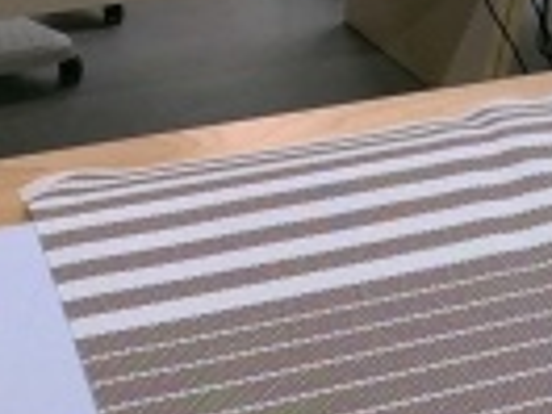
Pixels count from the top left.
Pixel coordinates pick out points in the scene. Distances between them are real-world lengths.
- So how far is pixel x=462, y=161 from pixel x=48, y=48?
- I get 155.6 cm.
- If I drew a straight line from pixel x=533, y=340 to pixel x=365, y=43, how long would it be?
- Close to 184.7 cm.
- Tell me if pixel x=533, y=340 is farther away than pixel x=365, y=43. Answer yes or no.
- no
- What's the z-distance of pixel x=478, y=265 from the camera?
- I'd say 36.5 cm.
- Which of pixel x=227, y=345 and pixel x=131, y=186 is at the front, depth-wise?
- Pixel x=227, y=345, it seems.
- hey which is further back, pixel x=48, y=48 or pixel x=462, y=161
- I'd go with pixel x=48, y=48.
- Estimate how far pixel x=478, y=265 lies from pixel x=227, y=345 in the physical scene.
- 10.9 cm
